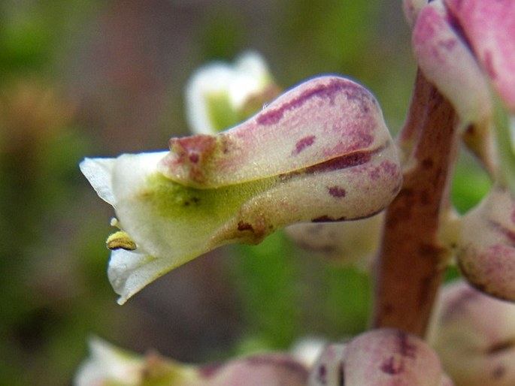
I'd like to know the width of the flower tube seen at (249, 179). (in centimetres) 0.4 cm.
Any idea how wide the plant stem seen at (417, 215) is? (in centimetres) 0.2 cm.
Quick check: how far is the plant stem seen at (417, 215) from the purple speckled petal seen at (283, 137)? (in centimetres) 0.9 cm.
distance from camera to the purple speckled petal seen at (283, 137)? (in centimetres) 5.1 cm.
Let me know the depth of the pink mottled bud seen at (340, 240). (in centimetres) 6.1 cm.
